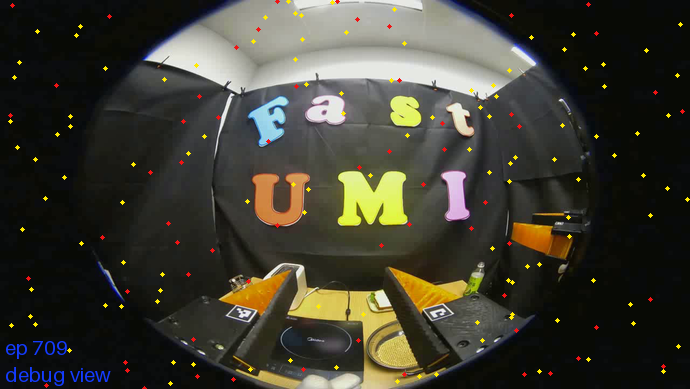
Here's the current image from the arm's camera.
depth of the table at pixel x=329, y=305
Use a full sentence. Seen from the camera, the table at pixel x=329, y=305 lies at a depth of 56.0 centimetres.
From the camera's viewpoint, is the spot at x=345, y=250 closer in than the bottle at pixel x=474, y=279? No.
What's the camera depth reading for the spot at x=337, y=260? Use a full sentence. The depth of the spot at x=337, y=260 is 77.0 centimetres.
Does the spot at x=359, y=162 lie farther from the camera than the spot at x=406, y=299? Yes.
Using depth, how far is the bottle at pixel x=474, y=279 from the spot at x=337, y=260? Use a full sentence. From the bottle at pixel x=474, y=279 to the spot at x=337, y=260 it is 62.6 centimetres.
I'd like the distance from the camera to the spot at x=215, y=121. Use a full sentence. The spot at x=215, y=121 lies at roughly 69.6 centimetres from the camera.
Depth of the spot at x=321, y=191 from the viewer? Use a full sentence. From the viewpoint of this photo, the spot at x=321, y=191 is 80.0 centimetres away.
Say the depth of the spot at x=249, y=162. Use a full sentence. The spot at x=249, y=162 has a depth from the camera of 79.4 centimetres.
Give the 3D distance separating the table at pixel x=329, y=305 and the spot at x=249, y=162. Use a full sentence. The table at pixel x=329, y=305 and the spot at x=249, y=162 are 85.4 centimetres apart.
